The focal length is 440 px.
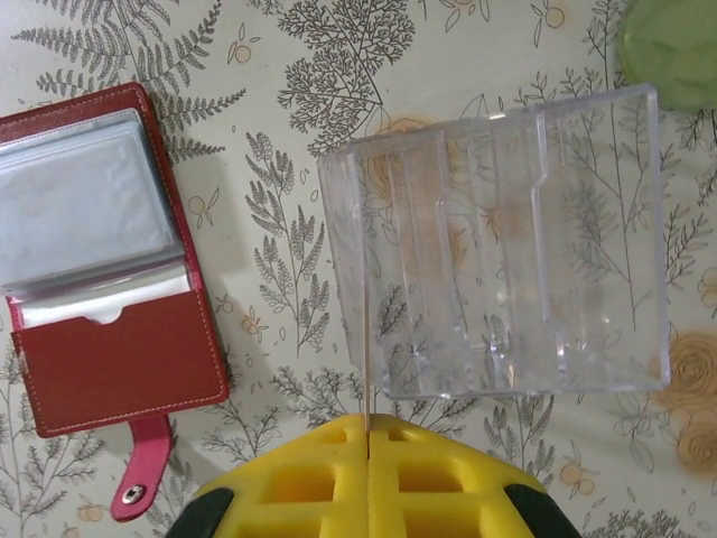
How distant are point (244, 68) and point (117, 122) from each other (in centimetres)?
6.4

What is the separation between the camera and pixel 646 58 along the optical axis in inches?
6.57

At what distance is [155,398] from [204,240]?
0.084 m

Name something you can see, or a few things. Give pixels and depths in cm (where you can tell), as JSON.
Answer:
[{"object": "red card holder", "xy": [102, 281], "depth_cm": 21.4}, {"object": "clear box", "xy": [504, 248]}]

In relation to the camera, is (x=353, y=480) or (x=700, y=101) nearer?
(x=353, y=480)

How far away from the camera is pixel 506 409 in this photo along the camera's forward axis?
0.221 metres

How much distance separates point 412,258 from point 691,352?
14.5 cm

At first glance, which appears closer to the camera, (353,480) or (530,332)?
(353,480)

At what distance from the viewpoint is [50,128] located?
7.99 inches

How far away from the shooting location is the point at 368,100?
0.200 meters

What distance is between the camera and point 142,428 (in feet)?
0.760

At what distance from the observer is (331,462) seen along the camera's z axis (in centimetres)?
7.0

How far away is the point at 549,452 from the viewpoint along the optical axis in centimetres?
22.4

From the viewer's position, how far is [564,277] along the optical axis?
0.686 feet

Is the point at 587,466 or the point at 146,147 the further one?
the point at 587,466

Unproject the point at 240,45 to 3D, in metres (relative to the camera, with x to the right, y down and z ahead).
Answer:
(-0.056, -0.102, 0.199)

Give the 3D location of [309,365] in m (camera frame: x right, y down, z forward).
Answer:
(-0.027, 0.050, 0.223)

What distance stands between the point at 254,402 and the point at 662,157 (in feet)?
0.755
